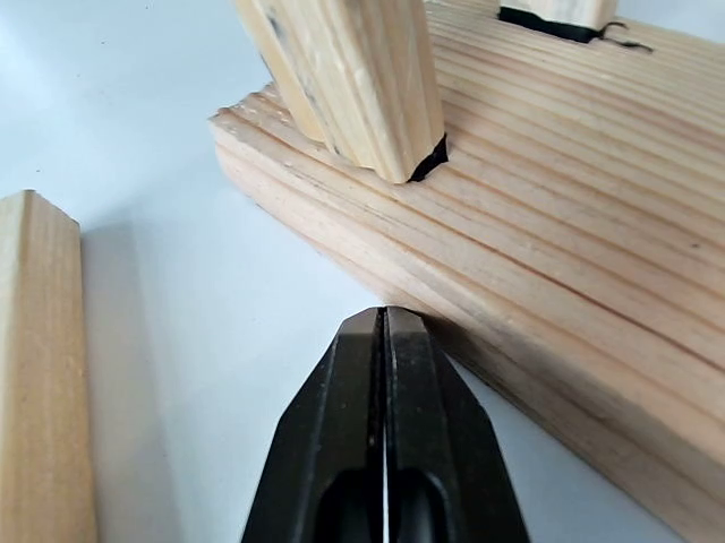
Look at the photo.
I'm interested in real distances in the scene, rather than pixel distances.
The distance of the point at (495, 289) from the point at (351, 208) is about 4 cm.
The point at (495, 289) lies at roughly 7 cm from the camera.
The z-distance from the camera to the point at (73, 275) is 11 cm.
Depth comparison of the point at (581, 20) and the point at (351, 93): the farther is the point at (581, 20).
